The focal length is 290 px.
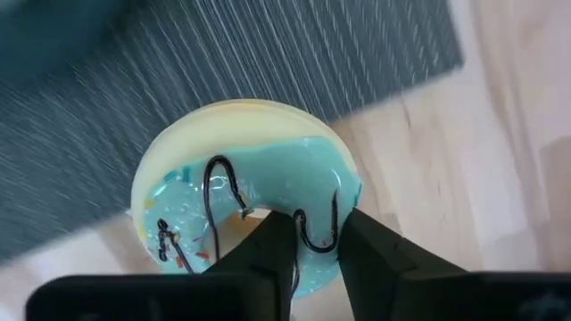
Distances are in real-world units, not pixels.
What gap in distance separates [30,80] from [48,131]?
2.7 centimetres

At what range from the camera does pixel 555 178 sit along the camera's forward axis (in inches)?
6.69

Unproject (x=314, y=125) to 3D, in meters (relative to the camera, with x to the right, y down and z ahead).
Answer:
(0.009, -0.012, 0.091)

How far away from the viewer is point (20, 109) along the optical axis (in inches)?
6.02

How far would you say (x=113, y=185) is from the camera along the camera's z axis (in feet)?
0.547

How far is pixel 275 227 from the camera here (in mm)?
82

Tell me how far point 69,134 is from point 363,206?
0.171m

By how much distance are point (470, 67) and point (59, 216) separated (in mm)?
247

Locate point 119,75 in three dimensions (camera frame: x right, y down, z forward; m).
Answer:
(-0.086, -0.045, 0.149)

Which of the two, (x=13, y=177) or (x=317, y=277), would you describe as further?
(x=13, y=177)

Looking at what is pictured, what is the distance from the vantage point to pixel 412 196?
172 mm

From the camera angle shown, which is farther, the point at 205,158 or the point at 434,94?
the point at 434,94

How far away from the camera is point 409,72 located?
151 mm

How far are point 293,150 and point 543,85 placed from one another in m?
0.156

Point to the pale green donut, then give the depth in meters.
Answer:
(245, 186), 0.091 meters

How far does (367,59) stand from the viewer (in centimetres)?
14.8

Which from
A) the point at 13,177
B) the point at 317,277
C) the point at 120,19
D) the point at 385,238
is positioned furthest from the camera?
the point at 13,177

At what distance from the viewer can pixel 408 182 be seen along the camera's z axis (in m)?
0.169
